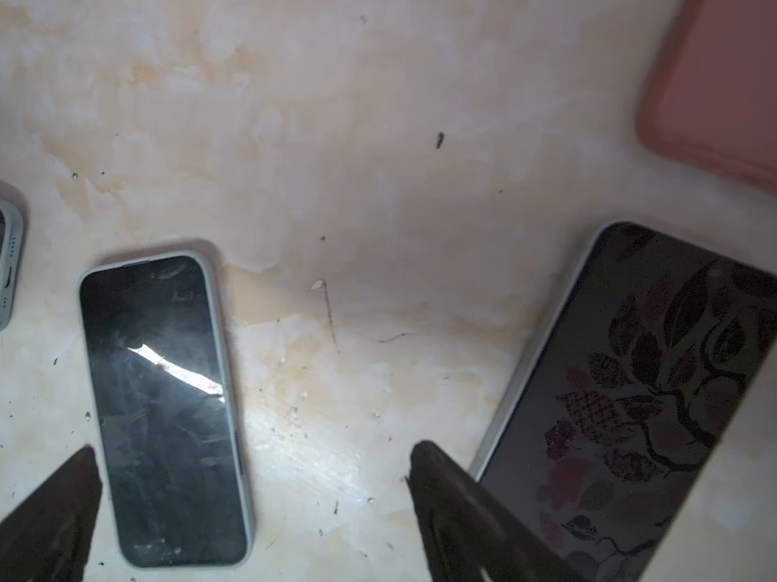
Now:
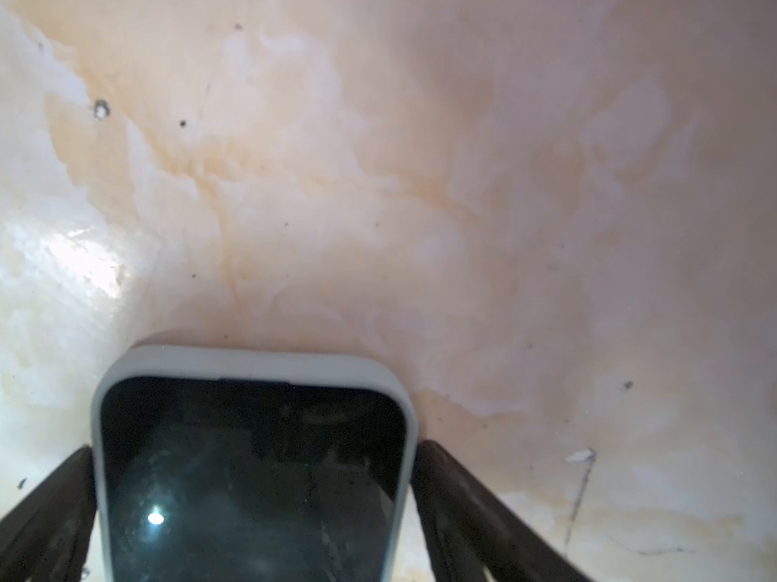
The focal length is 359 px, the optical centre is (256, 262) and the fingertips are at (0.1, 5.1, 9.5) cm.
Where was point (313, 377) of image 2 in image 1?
[158, 256]
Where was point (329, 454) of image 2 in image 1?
[174, 293]
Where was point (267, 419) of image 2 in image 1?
[144, 282]
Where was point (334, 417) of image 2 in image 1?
[172, 273]
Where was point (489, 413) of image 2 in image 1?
[262, 270]
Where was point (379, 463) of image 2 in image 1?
[197, 293]
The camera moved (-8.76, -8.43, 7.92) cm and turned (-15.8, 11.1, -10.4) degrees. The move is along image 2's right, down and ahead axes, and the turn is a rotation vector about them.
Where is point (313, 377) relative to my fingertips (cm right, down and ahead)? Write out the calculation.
Same point in image 1: (158, 256)
Lens distortion: small
Corrected for the turn = (158, 256) rotated by (15.8, -11.1, 10.4) degrees = (83, 122)
Disparity in y = 122 - 377 = -255 px
Pixels from centre = 122 - 262 = -140 px
Depth = (focal length * move down - pixels from centre * move ahead) / disparity = (359 * (-8.43) - (-140) * 7.92) / (-255) = (-3026.37 - (-1108.8)) / (-255) = -1917.57 / (-255) = 7.5 cm
Right of the camera: about 1.2 cm
Down from the camera: about 2.2 cm
From the fingertips = (right, down, depth) - fingertips = (1.2, 2.2, 7.5) - (0.1, 5.1, 9.5) = (1.1, -2.9, -2.0) cm
Between the fingers? no
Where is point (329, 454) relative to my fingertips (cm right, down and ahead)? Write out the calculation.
Same point in image 1: (174, 293)
Lens distortion: small
Corrected for the turn = (174, 293) rotated by (15.8, -11.1, 10.4) degrees = (98, 168)
Disparity in y = 168 - 454 = -286 px
Pixels from centre = 168 - 262 = -94 px
Depth = (focal length * move down - pixels from centre * move ahead) / disparity = (359 * (-8.43) - (-94) * 7.92) / (-286) = (-3026.37 - (-744.48)) / (-286) = -2281.89 / (-286) = 8.0 cm
Right of the camera: about 1.6 cm
Down from the camera: about 4.0 cm
From the fingertips = (right, down, depth) - fingertips = (1.6, 4.0, 8.0) - (0.1, 5.1, 9.5) = (1.5, -1.1, -1.5) cm
Between the fingers? maybe
